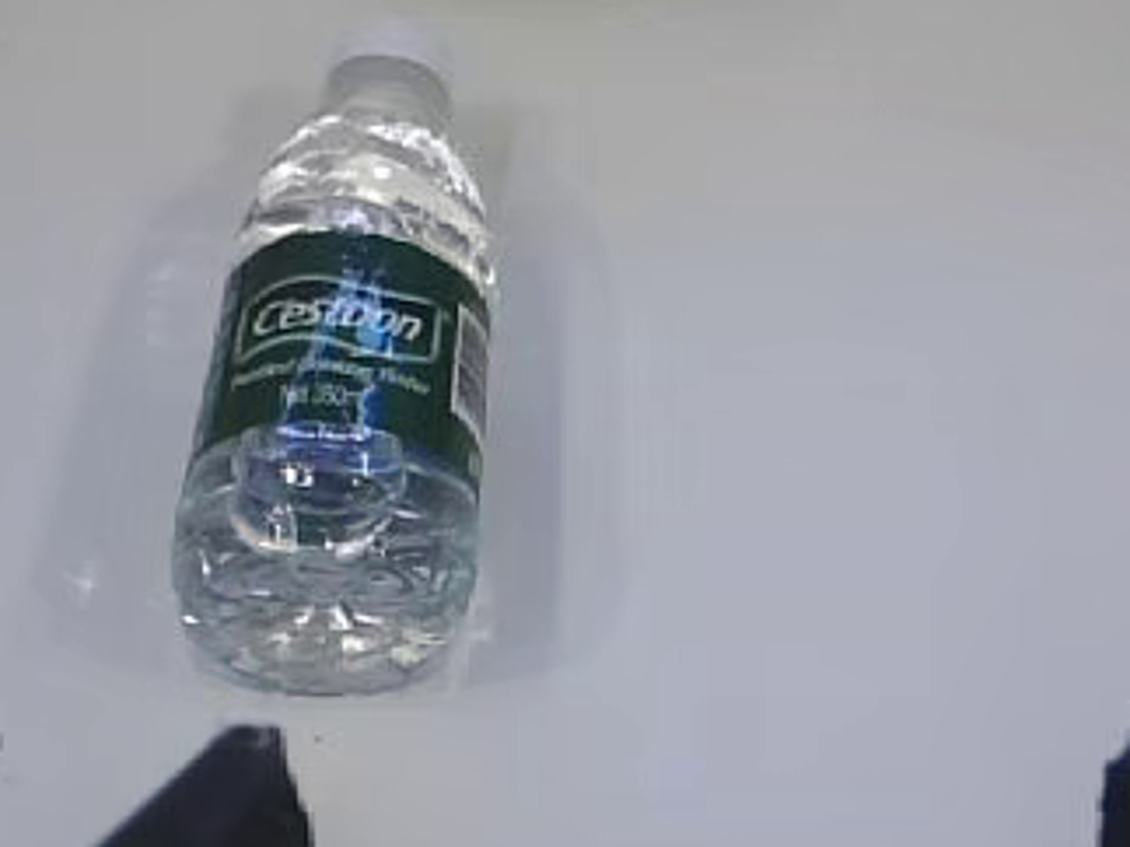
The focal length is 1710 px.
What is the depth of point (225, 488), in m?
0.334
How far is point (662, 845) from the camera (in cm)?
35.0
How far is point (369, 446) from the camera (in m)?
0.339
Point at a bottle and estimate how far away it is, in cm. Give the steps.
Position in the image: (341, 418)
Edge pixels: (212, 365), (487, 383)
Size in the image = √((487 - 212)² + (383 - 365)²) = 276 px
Actual size ≈ 5.7 cm
Depth = focal length · actual size / size in the image = 1710 · 5.7 / 276 = 35.3 cm
